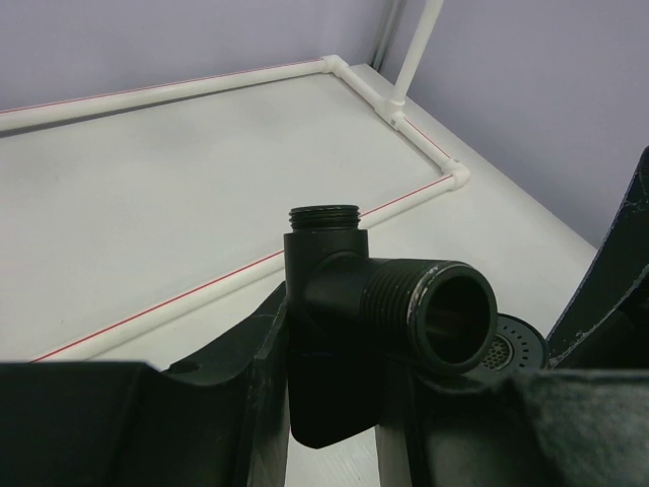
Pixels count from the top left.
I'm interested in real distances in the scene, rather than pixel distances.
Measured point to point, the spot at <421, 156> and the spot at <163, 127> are 17.7 inches apart.
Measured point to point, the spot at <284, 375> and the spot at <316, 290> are 1.2 inches apart.
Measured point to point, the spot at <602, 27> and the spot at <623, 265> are 26.5 inches apart.
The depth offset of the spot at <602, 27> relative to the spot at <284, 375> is 19.2 inches.
